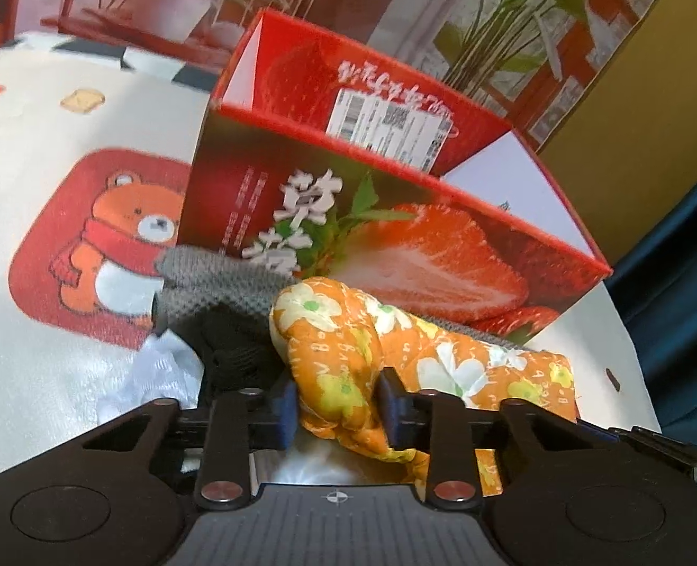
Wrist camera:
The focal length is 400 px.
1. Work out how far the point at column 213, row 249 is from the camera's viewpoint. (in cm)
Around 20.8 centimetres.
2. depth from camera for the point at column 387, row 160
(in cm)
The point at column 387, row 160 sits about 17.8 centimetres away.
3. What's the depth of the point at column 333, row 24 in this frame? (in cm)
It's 47.8 centimetres away.
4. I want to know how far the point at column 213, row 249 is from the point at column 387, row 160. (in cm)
Close to 10.5 centimetres.
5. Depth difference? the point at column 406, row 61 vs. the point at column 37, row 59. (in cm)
Around 25.0 centimetres deeper.
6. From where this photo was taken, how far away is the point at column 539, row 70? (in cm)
Estimated at 51.7 centimetres.
